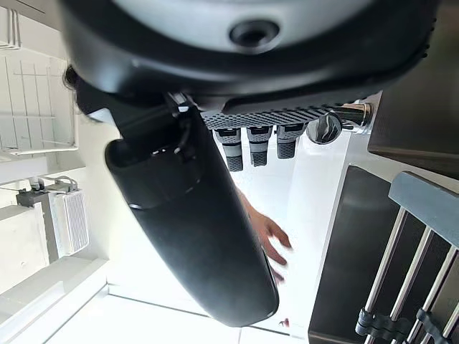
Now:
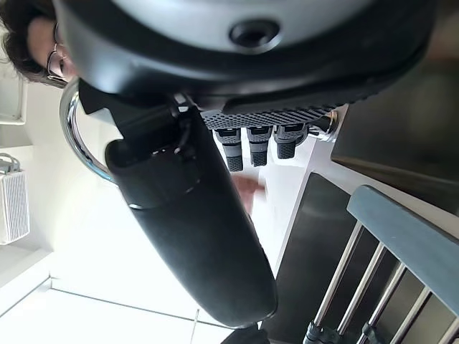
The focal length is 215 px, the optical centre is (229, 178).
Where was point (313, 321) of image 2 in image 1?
[363, 308]
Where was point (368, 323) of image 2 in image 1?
[422, 309]
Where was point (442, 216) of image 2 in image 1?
out of view
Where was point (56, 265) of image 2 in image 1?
[112, 272]
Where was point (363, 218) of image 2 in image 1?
[406, 203]
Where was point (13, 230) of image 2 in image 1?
[76, 242]
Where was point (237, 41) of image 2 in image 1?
on the gripper
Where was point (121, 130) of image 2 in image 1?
on the gripper
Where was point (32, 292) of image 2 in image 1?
[93, 298]
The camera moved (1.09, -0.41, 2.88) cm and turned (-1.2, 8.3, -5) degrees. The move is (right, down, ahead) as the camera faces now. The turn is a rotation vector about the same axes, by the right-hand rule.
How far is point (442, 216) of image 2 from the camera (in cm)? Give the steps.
Same point in image 1: out of view, so can't triangulate
Depth by eye ~ 13.5 cm
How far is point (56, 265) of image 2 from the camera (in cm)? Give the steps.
Same point in image 1: (112, 272)
Lens distortion: small
With the camera's turn undone = (112, 272) rotated by (1.2, -8.3, 5) degrees = (61, 263)
Shift in x = 61 - 56 = 5 px, too small to triangulate
Depth by eye ~ 155.6 cm
